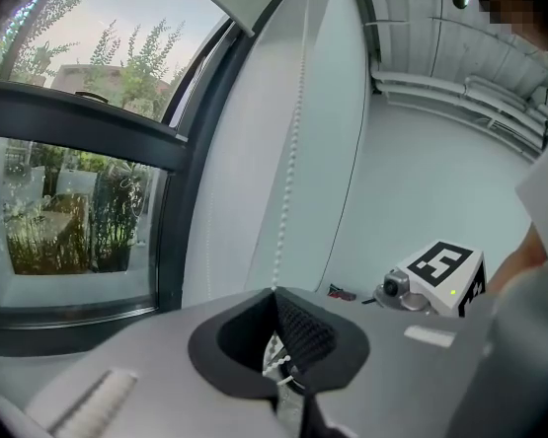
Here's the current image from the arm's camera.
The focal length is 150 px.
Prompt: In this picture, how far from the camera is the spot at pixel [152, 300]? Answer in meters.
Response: ~0.473 m

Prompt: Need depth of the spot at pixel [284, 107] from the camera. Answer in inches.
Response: ~8.8 in

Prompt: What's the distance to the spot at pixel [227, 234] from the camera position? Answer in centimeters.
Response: ~28.6 cm

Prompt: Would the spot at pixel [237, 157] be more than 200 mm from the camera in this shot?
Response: yes

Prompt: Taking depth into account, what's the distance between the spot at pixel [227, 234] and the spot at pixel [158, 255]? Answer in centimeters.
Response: ~35.2 cm

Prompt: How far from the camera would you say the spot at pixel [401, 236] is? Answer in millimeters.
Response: ~1174 mm

